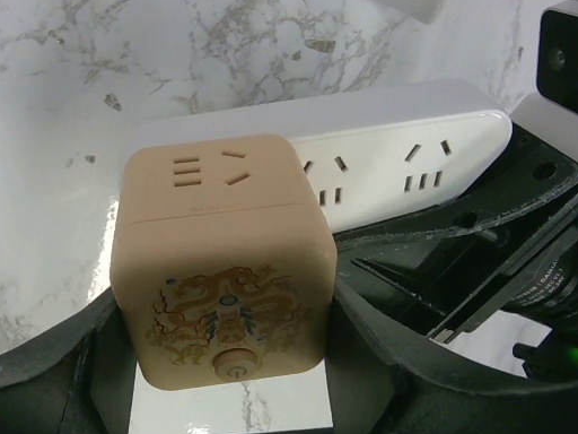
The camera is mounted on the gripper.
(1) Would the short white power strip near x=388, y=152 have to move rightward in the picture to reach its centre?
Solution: no
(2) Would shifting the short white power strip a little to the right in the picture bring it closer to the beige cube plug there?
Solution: no
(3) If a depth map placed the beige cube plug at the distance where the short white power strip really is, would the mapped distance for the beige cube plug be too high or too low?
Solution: too high
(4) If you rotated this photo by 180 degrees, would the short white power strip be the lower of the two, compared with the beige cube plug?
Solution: yes
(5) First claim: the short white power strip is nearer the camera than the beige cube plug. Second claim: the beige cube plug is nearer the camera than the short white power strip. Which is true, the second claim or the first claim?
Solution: the second claim
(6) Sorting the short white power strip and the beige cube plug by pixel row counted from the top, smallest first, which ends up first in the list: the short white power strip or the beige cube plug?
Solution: the short white power strip
